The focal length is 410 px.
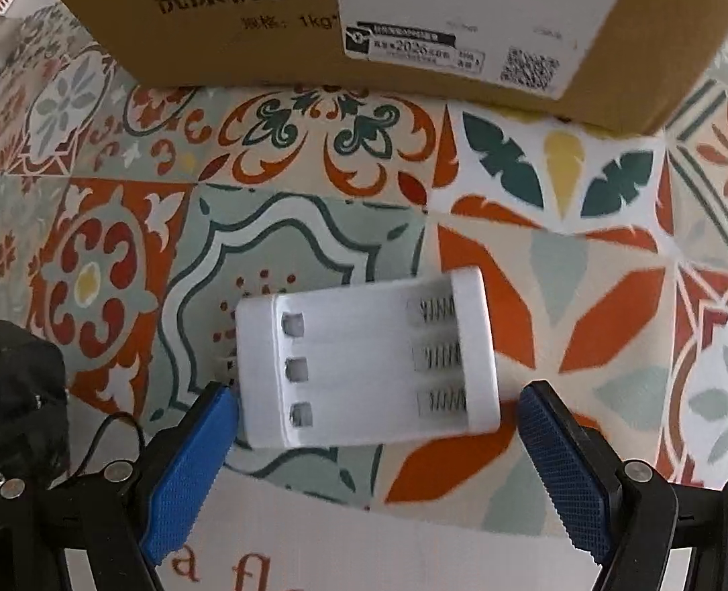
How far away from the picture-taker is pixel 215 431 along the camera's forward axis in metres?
0.10

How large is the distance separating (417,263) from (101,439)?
5.76 inches

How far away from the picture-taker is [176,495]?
7.4 centimetres

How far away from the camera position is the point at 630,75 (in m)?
0.09

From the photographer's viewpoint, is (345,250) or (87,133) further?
(87,133)

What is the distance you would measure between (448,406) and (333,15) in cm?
12.2

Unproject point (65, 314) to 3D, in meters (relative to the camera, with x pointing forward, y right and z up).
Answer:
(0.155, -0.138, -0.011)

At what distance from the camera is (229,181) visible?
149 millimetres

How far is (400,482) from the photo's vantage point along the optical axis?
120mm

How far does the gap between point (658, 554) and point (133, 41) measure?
0.22m

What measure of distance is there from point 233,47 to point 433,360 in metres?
0.13

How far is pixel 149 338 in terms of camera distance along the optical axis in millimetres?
144

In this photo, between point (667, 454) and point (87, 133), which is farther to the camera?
point (87, 133)

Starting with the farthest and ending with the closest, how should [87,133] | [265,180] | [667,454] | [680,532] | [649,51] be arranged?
[87,133] → [265,180] → [667,454] → [649,51] → [680,532]

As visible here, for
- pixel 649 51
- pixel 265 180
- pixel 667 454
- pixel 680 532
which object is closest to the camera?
pixel 680 532

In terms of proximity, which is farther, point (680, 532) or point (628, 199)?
point (628, 199)

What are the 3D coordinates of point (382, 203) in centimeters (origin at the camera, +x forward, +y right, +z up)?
(13.8, 0.6, 3.1)

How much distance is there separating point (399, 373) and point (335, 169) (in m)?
0.07

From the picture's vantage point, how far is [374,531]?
118 mm

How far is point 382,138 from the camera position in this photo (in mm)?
143

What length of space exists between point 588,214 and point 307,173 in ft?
0.33

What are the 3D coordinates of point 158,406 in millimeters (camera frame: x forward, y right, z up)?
(139, -78, -42)

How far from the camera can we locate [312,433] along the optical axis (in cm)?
11.6
